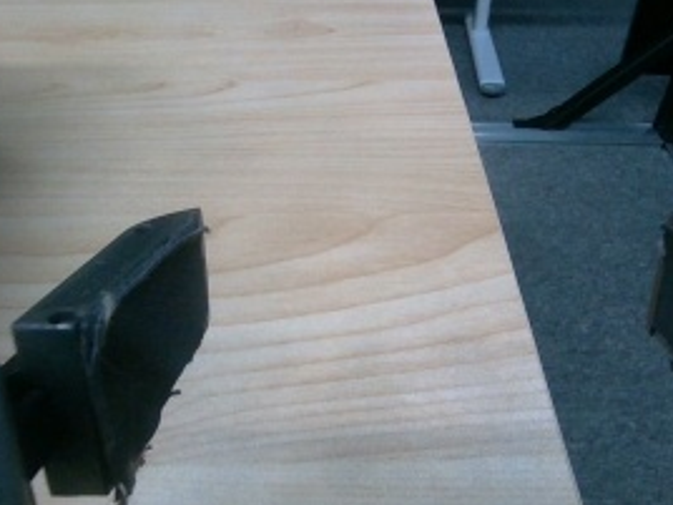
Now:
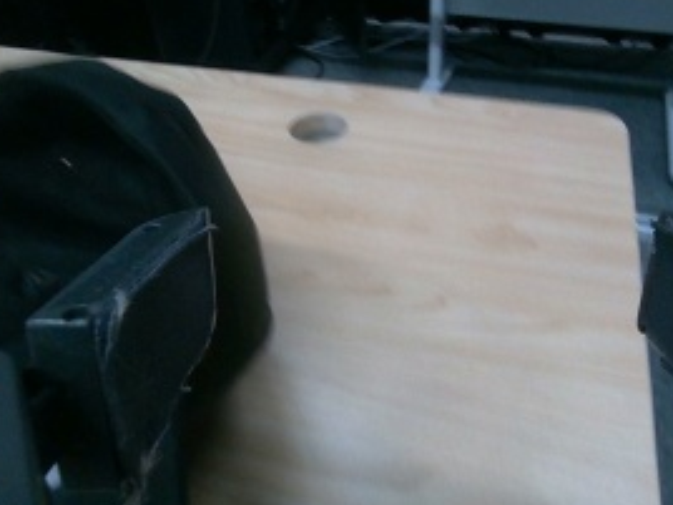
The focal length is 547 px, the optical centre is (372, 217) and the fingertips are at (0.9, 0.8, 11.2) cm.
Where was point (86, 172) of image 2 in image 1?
out of view
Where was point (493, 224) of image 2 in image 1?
[284, 21]
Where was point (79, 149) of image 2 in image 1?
out of view
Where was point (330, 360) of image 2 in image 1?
[89, 152]
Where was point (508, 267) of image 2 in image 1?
[305, 49]
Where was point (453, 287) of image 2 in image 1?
[243, 72]
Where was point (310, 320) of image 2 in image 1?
[59, 122]
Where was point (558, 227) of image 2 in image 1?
[356, 16]
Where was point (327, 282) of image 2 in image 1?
[83, 89]
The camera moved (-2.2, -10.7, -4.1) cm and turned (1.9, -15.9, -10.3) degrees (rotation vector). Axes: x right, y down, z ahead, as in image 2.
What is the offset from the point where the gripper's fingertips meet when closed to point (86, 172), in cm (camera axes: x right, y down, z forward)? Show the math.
Same point in image 1: out of view, so can't triangulate
Depth ≈ 26.7 cm
Right of the camera = (x - centre x) × depth / focal length = (86 - 372) × 26.7 / 547 = -14.0 cm
Down from the camera = (y - centre y) × depth / focal length = (172 - 217) × 26.7 / 547 = -2.2 cm
Offset = (right, down, depth) - fingertips = (-14.0, -2.2, 26.7) - (0.9, 0.8, 11.2) = (-14.9, -3.0, 15.5) cm
Between the fingers? no
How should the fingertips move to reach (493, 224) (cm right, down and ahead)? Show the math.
Same point in image 1: (284, 21)
Lens distortion: small
With the camera's turn undone = (284, 21) rotated by (-1.9, 15.9, 10.3) degrees = (471, 42)
Shift in y = 42 - 224 = -182 px
Pixels from centre = 42 - 217 = -175 px
Depth = (focal length × move down - pixels from centre × move ahead) / shift = (547 × (-10.7) - (-175) × (-4.1)) / (-182) = (-5852.9 - 717.5) / (-182) = -6570.4 / (-182) = 36.1 cm
Right of the camera = (x - centre x) × depth / focal length = (493 - 372) × 36.1 / 547 = 8.0 cm
Down from the camera = (y - centre y) × depth / focal length = (224 - 217) × 36.1 / 547 = 0.5 cm
Offset = (right, down, depth) - fingertips = (8.0, 0.5, 36.1) - (0.9, 0.8, 11.2) = (7.1, -0.3, 24.9) cm
Between the fingers? no
